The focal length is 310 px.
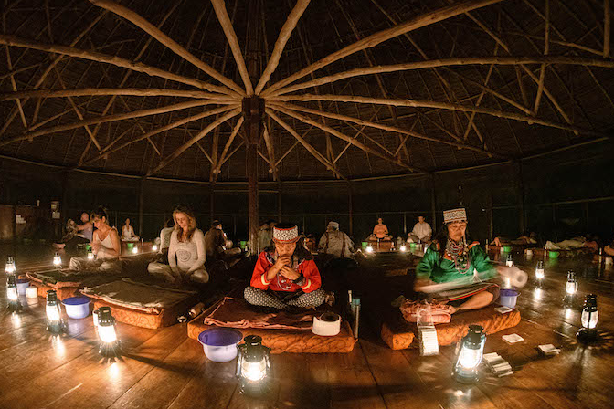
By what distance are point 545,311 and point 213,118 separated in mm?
13319

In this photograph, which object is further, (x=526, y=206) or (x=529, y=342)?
(x=526, y=206)

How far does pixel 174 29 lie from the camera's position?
9453mm

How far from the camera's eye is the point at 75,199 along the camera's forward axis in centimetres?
1252

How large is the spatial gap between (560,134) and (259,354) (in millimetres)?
12625

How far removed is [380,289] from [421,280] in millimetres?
1492

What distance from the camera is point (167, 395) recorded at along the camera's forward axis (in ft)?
7.88

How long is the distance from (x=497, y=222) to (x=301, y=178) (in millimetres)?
8816

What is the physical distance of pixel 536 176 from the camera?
1161 centimetres

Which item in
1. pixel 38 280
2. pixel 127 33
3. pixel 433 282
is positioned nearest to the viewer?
pixel 433 282

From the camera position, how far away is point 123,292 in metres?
4.36

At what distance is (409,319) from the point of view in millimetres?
3694

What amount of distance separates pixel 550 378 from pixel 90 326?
17.0 feet

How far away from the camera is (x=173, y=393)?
8.02 feet

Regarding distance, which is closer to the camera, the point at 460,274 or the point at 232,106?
the point at 460,274

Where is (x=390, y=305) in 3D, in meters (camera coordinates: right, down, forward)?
(1.26, 1.54, 4.66)

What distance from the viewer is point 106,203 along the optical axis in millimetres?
13426

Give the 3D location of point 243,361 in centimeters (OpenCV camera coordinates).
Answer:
(-53, 129, 247)

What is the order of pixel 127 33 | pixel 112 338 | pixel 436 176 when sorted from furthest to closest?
1. pixel 436 176
2. pixel 127 33
3. pixel 112 338

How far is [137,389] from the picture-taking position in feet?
8.16

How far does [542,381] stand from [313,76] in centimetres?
1095

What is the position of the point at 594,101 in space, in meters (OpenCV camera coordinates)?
(8.25, -2.95, 9.21)

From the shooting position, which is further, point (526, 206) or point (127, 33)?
point (526, 206)
